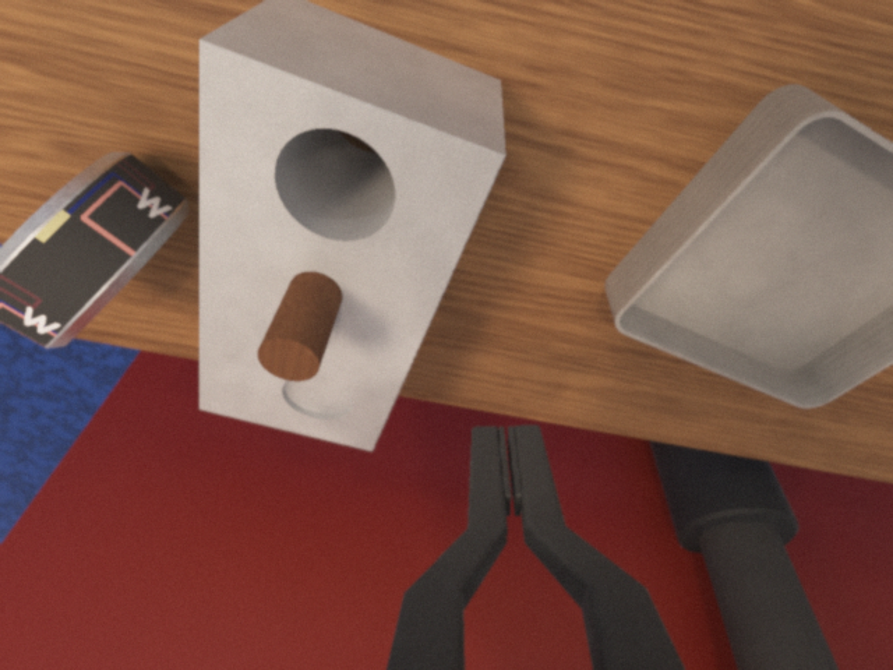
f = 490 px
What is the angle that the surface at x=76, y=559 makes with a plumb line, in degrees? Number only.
0
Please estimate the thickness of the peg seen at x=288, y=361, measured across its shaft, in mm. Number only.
20
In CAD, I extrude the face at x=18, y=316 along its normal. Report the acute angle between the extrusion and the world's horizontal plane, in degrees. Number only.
85
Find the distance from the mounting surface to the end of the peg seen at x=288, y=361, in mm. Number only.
35
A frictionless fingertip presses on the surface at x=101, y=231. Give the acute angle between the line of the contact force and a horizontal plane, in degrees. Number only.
29
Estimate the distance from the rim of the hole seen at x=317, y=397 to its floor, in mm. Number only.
3
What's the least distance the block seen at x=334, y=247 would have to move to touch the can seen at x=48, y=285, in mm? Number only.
21
